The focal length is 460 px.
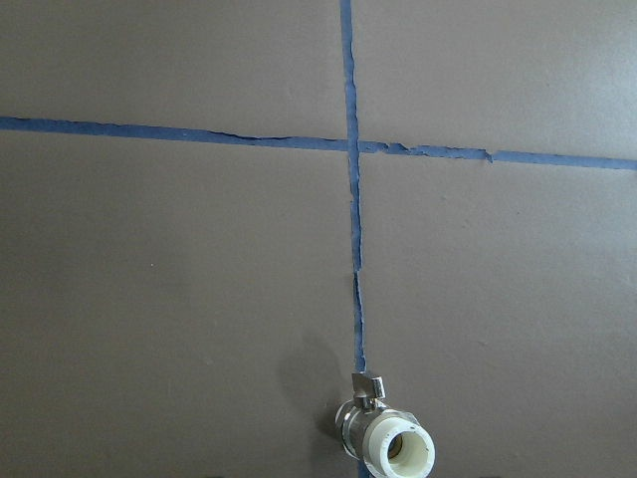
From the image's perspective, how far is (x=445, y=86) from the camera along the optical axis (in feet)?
1.358

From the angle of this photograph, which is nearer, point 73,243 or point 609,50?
point 73,243

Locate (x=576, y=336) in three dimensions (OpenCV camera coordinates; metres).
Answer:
(0.226, 0.083, 0.404)

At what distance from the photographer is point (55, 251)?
317 mm

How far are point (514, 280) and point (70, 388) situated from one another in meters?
0.352

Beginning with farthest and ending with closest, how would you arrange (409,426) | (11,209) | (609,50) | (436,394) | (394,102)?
1. (609,50)
2. (394,102)
3. (436,394)
4. (11,209)
5. (409,426)

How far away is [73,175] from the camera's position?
32.8cm

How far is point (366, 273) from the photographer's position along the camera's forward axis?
1.207ft

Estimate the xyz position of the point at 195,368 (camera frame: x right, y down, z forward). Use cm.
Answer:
(-8.7, 9.0, 32.6)

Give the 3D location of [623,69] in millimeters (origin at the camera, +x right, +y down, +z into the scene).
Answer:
(311, -175, 468)

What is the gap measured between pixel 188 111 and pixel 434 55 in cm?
22.4

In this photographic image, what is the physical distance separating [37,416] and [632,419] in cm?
47.2

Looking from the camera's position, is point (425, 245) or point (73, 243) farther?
point (425, 245)

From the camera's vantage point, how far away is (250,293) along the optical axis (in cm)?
34.4

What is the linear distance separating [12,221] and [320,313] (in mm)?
225

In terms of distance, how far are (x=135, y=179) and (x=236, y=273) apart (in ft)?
0.328

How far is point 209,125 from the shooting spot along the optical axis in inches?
14.06

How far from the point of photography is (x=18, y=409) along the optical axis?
0.297 metres

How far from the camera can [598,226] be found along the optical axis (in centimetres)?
42.8

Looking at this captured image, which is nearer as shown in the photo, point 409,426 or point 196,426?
point 409,426

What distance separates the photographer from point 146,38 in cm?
35.7

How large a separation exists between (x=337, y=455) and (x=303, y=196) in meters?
0.196

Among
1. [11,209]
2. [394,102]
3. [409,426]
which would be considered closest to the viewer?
[409,426]
